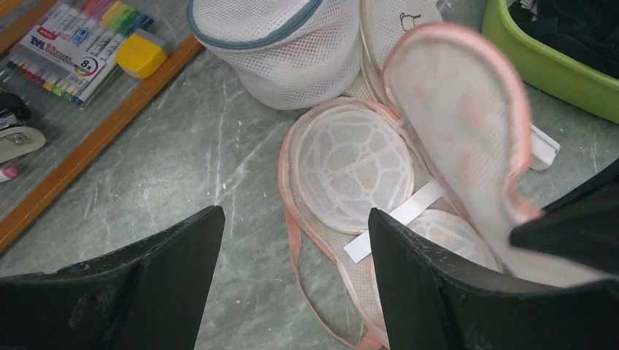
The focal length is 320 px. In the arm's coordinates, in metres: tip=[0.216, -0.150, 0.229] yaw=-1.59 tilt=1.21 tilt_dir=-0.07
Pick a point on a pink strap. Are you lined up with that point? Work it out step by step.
Pink strap: at (295, 240)
Going straight down, the gripper lands at: (279, 251)
Gap right in the picture ≈ 0.017 m
Gap up in the picture ≈ 0.013 m
Picture right, in the arm's axes = (cos(yaw), sin(yaw)) = (cos(-1.59), sin(-1.59)) = (-0.019, -1.000)
Picture up, in the arm's axes = (-sin(yaw), cos(yaw)) = (1.000, -0.019)
Move = gap right × picture right + gap up × picture up = 0.017 × (-0.019, -1.000) + 0.013 × (1.000, -0.019) = (0.013, -0.017) m
New position = tip + move = (0.216, -0.150) + (0.013, -0.017) = (0.229, -0.167) m
Distance to move = √(0.013² + (-0.017)²) = 0.021 m
Lined up (within 0.02 m)? 0.021 ≥ 0.02, so no
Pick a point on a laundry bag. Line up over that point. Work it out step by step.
Laundry bag: at (424, 180)
Going straight down, the gripper lands at: (279, 251)
Gap right in the picture ≈ 0.173 m
Gap up in the picture ≈ 0.088 m
Picture right, in the arm's axes = (cos(yaw), sin(yaw)) = (cos(-1.59), sin(-1.59)) = (-0.019, -1.000)
Picture up, in the arm's axes = (-sin(yaw), cos(yaw)) = (1.000, -0.019)
Move = gap right × picture right + gap up × picture up = 0.173 × (-0.019, -1.000) + 0.088 × (1.000, -0.019) = (0.085, -0.175) m
New position = tip + move = (0.216, -0.150) + (0.085, -0.175) = (0.301, -0.325) m
Distance to move = √(0.085² + (-0.175)²) = 0.195 m
Lined up already (within 0.02 m)? 0.195 ≥ 0.02, so no
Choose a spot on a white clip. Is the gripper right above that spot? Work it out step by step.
White clip: at (544, 146)
Going straight down, the gripper lands at: (279, 251)
Gap right in the picture ≈ 0.334 m
Gap up in the picture ≈ 0.136 m
Picture right, in the arm's axes = (cos(yaw), sin(yaw)) = (cos(-1.59), sin(-1.59)) = (-0.019, -1.000)
Picture up, in the arm's axes = (-sin(yaw), cos(yaw)) = (1.000, -0.019)
Move = gap right × picture right + gap up × picture up = 0.334 × (-0.019, -1.000) + 0.136 × (1.000, -0.019) = (0.130, -0.337) m
New position = tip + move = (0.216, -0.150) + (0.130, -0.337) = (0.346, -0.487) m
Distance to move = √(0.130² + (-0.337)²) = 0.361 m
Lined up (within 0.02 m)? 0.361 ≥ 0.02, so no
